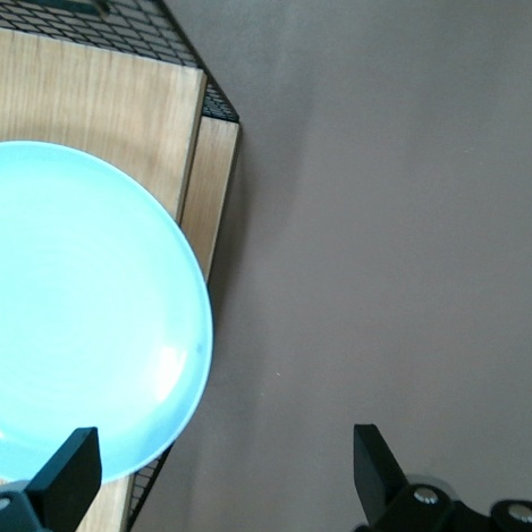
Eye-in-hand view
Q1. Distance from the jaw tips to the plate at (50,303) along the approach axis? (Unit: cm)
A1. It's 7.6 cm.

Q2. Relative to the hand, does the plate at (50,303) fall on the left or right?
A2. Hmm, left.

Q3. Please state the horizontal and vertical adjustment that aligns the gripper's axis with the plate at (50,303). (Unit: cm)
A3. Move 9.8 cm to the left and 3.6 cm up.

